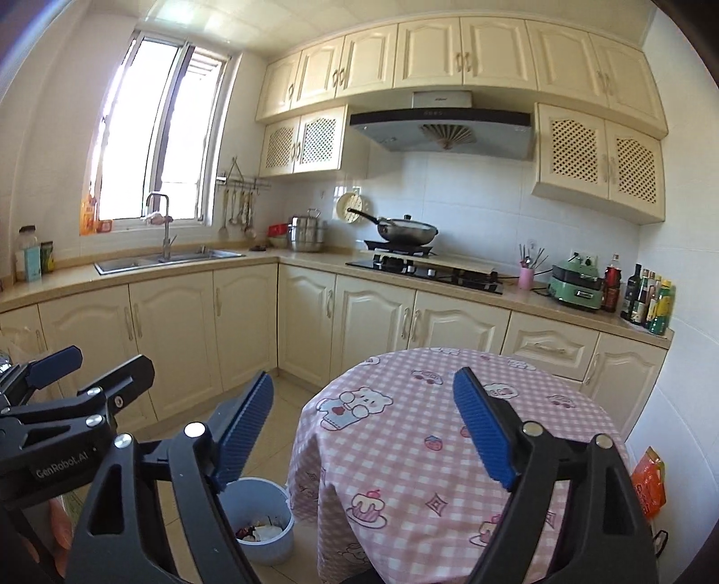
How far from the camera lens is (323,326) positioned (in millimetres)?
1439

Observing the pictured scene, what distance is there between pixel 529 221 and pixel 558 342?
775mm

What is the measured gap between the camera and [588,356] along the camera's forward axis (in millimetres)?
813

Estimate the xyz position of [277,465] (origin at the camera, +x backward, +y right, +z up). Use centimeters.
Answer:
(-100.9, -36.6, -71.5)

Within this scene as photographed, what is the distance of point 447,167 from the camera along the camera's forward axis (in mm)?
1499

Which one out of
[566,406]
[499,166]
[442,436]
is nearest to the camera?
[442,436]

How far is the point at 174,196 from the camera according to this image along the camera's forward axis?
146.3 cm

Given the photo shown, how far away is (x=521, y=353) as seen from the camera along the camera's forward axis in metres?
0.965

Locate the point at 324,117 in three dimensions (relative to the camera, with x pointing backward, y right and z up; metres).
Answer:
(-1.498, -0.247, 1.180)

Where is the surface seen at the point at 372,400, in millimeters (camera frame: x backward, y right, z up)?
(-448, 17, -168)

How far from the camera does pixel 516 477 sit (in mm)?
60

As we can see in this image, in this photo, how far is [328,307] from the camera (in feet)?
4.581

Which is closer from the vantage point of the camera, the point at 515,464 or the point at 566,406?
the point at 515,464

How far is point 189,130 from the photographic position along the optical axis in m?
1.373

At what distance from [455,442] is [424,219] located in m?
1.488

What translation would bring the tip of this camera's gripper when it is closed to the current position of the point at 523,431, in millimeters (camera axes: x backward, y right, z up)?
(56, 52, -7)

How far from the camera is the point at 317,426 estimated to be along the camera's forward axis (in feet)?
1.224

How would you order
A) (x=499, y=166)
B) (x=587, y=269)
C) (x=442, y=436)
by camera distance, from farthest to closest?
(x=499, y=166) > (x=587, y=269) > (x=442, y=436)

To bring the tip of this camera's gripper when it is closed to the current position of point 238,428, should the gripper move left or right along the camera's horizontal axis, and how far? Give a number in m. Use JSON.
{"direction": "left", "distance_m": 0.045}

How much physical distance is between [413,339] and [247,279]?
0.875 m

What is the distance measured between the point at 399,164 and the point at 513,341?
1.298 metres

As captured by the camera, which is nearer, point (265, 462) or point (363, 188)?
point (265, 462)

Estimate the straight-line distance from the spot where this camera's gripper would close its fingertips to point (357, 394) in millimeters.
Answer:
351

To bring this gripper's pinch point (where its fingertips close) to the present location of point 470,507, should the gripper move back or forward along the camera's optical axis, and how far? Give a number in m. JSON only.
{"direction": "forward", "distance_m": 0.100}

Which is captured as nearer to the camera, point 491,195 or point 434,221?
point 491,195

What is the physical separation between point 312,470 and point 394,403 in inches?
7.30

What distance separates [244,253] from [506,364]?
1.459 m
